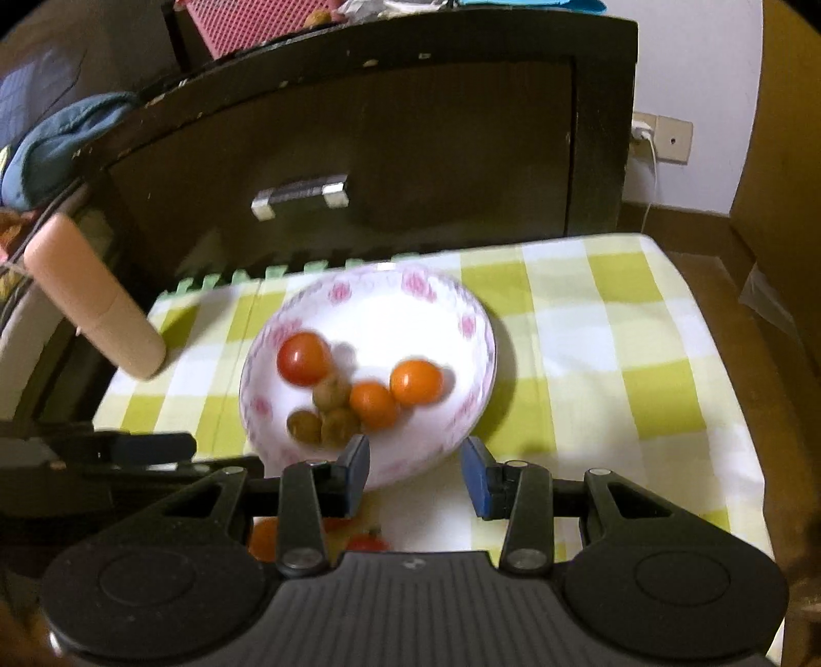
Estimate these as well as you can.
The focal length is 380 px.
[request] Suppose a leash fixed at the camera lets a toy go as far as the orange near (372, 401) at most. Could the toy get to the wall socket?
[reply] no
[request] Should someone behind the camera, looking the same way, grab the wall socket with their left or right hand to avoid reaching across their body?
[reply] right
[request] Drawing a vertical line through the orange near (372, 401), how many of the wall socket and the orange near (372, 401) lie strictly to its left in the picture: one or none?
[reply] none
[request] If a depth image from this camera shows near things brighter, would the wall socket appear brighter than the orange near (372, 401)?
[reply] no
